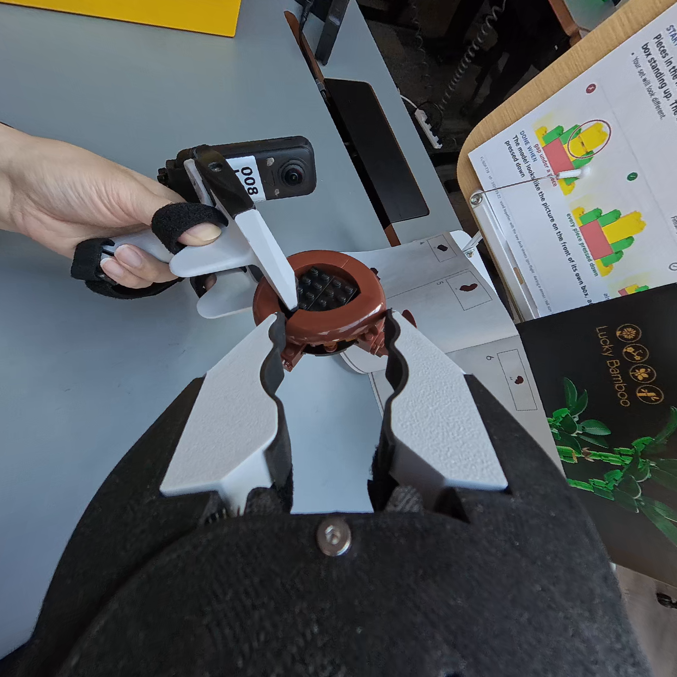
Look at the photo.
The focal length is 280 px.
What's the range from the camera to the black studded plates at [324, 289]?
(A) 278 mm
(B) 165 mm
B
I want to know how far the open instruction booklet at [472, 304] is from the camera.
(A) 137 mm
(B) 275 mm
B
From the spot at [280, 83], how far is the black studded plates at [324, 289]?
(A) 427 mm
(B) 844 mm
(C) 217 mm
A
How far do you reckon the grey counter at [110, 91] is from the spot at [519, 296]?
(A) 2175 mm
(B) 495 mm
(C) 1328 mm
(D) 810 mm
B
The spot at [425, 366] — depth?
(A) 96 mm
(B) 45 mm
A
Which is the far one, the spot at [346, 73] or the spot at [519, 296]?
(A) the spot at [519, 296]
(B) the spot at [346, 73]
B
